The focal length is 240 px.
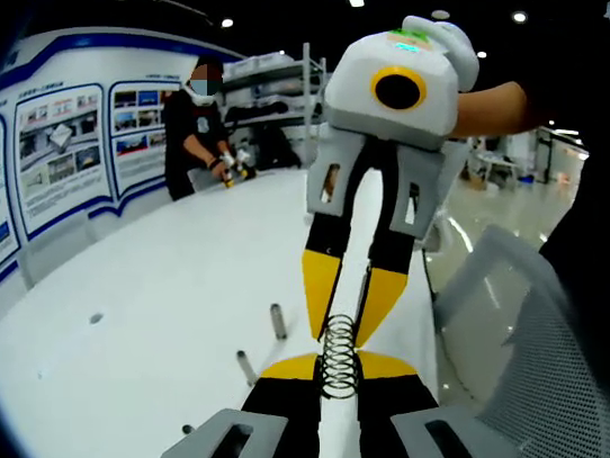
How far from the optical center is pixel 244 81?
2399mm

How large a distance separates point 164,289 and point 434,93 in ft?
1.725

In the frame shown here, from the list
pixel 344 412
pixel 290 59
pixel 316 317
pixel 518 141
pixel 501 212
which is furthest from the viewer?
pixel 518 141

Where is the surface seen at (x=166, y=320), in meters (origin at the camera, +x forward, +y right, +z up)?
(0.342, -0.245, -0.151)

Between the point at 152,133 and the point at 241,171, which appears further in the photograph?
the point at 152,133

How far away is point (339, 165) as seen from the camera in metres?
0.138

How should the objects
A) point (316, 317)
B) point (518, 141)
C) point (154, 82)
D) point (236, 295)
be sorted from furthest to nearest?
point (518, 141), point (154, 82), point (236, 295), point (316, 317)

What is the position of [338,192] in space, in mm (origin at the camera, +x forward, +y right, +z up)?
(133, 19, 20)

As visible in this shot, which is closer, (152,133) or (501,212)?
(152,133)

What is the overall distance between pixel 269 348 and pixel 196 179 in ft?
4.397

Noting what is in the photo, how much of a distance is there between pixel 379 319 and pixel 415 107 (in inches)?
4.47

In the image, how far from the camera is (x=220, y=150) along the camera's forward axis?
4.626ft

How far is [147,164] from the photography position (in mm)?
1999

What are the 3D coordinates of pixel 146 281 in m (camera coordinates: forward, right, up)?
(0.455, -0.369, -0.114)

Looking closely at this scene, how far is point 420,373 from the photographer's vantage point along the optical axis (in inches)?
8.81

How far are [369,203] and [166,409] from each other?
0.855m

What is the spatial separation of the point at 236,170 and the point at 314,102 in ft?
4.484

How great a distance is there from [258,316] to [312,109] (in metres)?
2.200

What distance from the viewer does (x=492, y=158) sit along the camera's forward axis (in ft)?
11.675

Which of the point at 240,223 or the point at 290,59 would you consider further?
the point at 290,59

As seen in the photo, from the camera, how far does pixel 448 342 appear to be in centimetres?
26.2

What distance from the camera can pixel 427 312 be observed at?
31.8cm

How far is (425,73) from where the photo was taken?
3.30 inches
